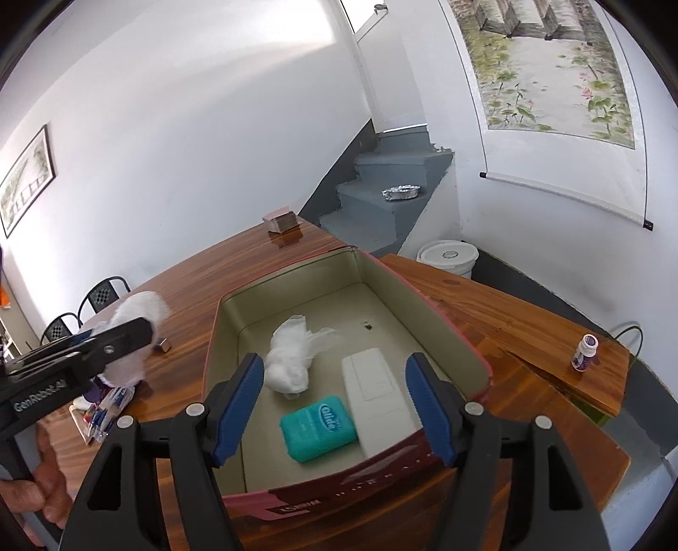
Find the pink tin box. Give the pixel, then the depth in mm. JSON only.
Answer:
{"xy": [449, 335], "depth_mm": 165}

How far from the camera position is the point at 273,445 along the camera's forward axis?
6.99 inches

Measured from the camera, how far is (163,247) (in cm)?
175.3

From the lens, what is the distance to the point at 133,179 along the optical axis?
143.2cm

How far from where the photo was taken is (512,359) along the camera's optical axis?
0.178m

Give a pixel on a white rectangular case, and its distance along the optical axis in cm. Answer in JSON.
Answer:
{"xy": [377, 399], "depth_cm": 17.4}

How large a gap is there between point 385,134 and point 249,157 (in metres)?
1.058

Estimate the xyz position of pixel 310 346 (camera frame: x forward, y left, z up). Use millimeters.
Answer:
(232, 21, -51)

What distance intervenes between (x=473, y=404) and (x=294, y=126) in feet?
6.811

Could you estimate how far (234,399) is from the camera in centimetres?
8.2

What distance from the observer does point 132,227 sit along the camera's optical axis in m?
1.584

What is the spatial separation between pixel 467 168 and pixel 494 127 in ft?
1.014

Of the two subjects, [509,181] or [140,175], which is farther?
[140,175]

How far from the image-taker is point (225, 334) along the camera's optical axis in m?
0.265

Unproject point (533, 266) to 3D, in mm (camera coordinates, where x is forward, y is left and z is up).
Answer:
(916, -892, 106)

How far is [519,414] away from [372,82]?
2231 millimetres

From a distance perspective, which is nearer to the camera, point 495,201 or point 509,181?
point 509,181

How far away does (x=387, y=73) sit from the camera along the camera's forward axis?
4.398ft

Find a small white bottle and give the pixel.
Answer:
[585,352]

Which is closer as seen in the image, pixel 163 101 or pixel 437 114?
pixel 437 114

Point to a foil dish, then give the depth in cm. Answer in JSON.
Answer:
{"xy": [403, 193], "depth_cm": 121.6}

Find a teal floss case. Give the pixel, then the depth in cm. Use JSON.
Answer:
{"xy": [318, 428], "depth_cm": 16.4}
